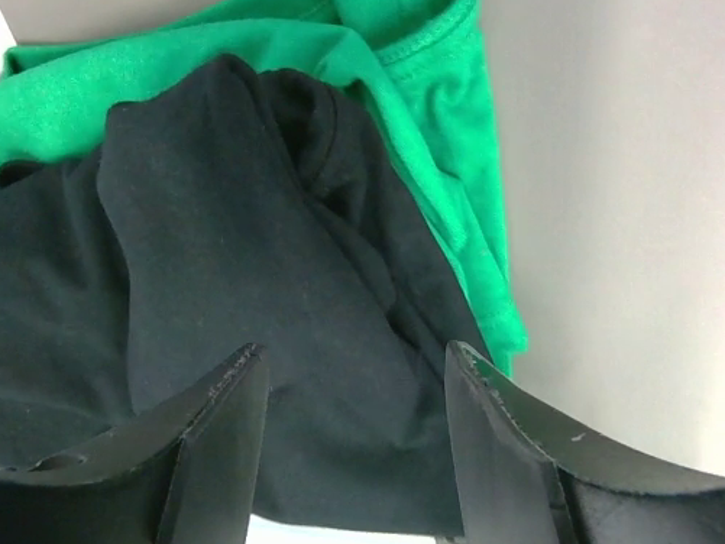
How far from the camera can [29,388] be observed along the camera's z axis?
25.3cm

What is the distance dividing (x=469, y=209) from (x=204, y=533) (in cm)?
15.0

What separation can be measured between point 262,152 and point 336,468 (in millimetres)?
154

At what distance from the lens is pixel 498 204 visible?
0.208 m

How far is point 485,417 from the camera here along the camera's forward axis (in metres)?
0.099

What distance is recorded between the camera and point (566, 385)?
260 mm

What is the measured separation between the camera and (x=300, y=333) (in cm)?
19.0

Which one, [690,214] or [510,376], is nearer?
[690,214]

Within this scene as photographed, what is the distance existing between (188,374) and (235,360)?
0.095m

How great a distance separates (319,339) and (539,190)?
0.096 m

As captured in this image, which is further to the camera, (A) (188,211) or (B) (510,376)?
(B) (510,376)

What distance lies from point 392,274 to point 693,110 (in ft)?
0.358

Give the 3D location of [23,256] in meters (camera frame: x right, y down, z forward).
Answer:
(-0.132, -0.006, 0.217)

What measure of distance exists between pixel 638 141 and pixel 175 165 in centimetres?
14.7

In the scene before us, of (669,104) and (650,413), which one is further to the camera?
(650,413)

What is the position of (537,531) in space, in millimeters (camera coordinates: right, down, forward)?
(22, 33, 70)

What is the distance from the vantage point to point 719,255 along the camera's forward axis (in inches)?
8.06

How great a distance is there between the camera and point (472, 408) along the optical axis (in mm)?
112

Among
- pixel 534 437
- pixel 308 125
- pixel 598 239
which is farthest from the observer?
pixel 598 239

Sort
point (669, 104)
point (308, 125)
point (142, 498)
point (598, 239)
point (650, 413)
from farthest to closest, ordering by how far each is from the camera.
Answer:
point (650, 413) > point (598, 239) > point (669, 104) > point (308, 125) > point (142, 498)

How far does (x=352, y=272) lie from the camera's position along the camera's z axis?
6.75 inches

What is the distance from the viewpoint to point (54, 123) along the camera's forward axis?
0.215 m

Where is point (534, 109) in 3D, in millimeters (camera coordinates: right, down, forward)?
(57, -54, 189)
